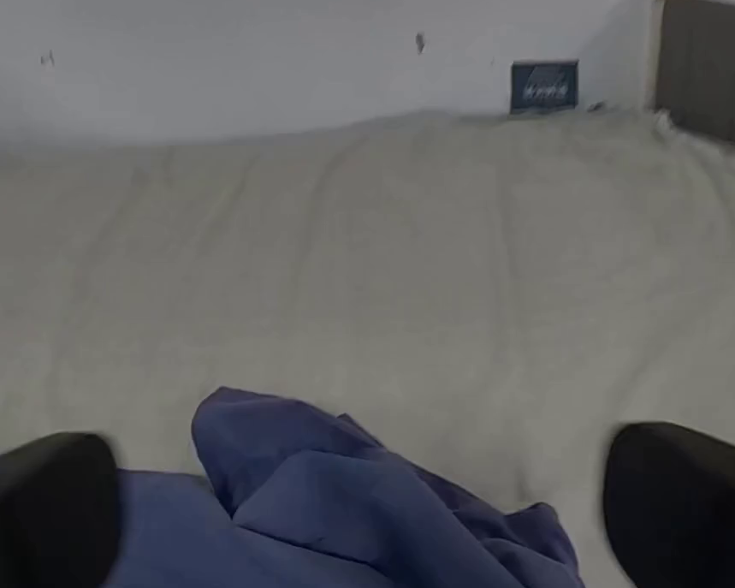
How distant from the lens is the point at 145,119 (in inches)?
43.66

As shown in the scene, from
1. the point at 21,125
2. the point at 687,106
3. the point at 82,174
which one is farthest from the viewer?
the point at 21,125

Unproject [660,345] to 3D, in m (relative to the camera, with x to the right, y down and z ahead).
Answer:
(0.291, 0.062, 0.432)

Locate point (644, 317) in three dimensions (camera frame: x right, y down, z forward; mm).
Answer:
(291, 35, 464)

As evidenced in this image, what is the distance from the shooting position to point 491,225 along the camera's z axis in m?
0.643

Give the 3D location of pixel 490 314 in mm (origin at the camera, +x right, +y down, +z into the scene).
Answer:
(130, 24, 507)

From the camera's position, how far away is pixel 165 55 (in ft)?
3.320

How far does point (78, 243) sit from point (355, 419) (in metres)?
0.548

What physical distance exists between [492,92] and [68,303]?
1.002 m

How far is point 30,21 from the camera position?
3.066ft

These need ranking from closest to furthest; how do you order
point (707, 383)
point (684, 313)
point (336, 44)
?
point (707, 383)
point (684, 313)
point (336, 44)

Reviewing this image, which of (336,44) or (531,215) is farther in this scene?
(336,44)

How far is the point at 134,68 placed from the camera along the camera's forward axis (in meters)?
1.028

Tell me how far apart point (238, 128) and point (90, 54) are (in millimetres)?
449

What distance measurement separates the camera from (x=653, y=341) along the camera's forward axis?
43.6 centimetres

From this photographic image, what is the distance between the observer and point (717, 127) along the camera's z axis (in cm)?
74.3

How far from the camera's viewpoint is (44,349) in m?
0.495

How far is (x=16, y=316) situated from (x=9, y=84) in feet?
3.091

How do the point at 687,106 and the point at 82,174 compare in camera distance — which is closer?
the point at 687,106

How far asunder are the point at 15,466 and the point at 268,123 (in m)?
1.159

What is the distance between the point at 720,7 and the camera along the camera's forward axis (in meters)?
0.645

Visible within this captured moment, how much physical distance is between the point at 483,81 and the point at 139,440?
1.039 meters

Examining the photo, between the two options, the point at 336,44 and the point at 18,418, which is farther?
the point at 336,44
